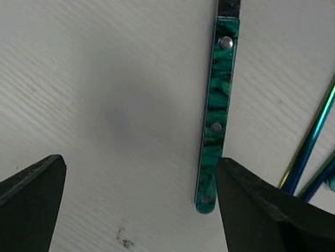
[request] Tell me the sideways distance I'd have to cover to line up with the green marbled handle located at column 217, row 103. Give it in centimetres.
[reply] right 4.0 cm
[request] Question for the scene: gripper goes 6.7 cm ahead in its facing direction — is the green marbled handle located at column 217, row 103 still beyond it?
[reply] no
